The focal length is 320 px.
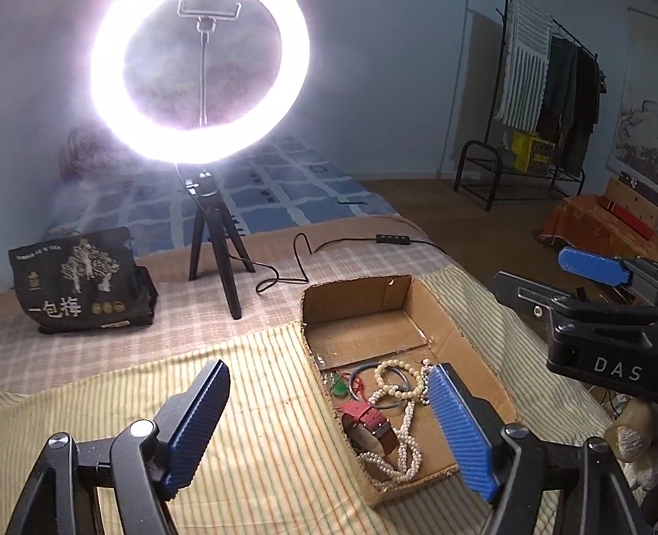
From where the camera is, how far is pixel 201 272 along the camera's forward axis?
51.0cm

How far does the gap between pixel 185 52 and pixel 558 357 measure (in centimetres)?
41.1

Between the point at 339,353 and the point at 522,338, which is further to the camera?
the point at 522,338

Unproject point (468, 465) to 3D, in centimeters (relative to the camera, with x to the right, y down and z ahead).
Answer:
(4.0, 5.6, 7.1)

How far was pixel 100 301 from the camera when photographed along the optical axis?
35.2cm

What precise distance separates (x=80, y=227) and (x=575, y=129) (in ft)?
9.550

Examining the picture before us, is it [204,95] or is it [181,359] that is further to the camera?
[181,359]

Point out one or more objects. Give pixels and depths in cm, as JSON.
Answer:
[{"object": "black bag", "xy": [79, 282], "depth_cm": 33.6}]

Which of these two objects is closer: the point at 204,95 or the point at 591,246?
the point at 204,95

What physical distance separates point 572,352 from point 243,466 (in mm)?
291

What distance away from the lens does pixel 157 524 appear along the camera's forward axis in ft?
0.132

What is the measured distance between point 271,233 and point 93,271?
36.0 centimetres

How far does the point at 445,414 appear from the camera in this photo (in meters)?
0.094

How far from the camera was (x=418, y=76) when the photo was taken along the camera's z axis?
166.6 centimetres

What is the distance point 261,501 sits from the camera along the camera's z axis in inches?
8.95

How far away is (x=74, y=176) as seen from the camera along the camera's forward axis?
2.655 feet

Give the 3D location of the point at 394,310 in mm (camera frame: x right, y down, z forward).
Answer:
(96, 62, 451)

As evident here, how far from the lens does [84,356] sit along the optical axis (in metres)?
0.329
